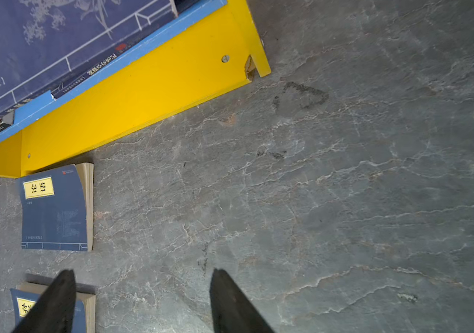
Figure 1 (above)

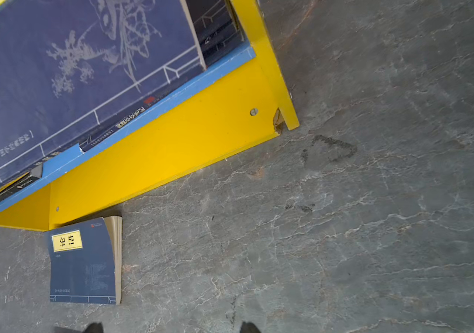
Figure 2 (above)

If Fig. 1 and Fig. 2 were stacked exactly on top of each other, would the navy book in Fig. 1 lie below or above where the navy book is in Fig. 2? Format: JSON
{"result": "above"}

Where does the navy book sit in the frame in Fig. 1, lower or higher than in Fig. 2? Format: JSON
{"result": "higher"}

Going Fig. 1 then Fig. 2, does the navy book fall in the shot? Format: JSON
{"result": "yes"}

